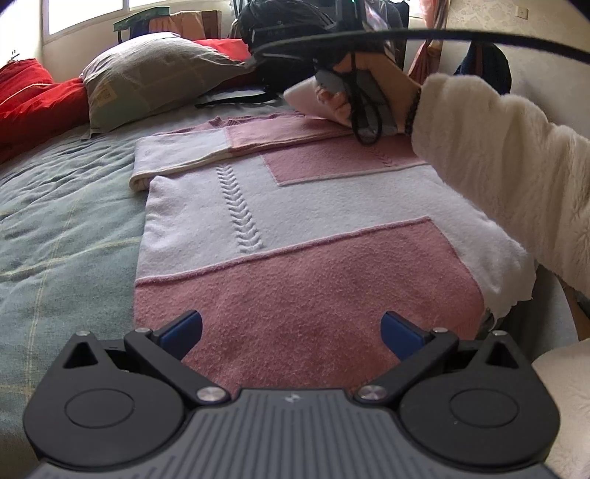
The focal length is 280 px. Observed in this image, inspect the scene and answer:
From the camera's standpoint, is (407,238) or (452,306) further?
(407,238)

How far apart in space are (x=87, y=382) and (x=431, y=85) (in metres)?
0.312

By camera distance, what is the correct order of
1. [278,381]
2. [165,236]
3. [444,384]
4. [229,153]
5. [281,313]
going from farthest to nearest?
[229,153] > [165,236] > [281,313] > [278,381] > [444,384]

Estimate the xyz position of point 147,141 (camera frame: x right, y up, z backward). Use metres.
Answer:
(-0.237, 0.176, -0.381)

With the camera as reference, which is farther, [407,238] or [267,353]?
[407,238]

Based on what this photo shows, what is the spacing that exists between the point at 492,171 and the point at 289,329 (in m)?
0.216

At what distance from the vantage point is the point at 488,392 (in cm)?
5.1

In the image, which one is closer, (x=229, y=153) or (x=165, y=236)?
(x=165, y=236)

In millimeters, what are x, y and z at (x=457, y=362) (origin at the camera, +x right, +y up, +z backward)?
(59, -41, -78)

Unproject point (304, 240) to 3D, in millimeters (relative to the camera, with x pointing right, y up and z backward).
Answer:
(11, 7, -243)

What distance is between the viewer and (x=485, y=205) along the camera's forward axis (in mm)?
212

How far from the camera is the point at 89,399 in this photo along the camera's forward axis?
4.8 cm

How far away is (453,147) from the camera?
0.210 meters

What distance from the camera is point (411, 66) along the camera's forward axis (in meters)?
1.775

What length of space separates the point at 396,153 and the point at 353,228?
8.58 inches

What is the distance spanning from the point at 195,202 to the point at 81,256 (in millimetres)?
138

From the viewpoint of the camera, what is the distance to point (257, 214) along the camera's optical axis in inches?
10.50

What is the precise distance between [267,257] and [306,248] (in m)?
0.035

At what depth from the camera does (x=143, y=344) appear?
7.9 cm

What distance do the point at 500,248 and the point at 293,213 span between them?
0.837ft

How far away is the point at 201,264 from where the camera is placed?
0.216 m

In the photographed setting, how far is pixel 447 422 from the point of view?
0.148 ft

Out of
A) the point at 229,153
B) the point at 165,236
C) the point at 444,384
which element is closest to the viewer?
the point at 444,384
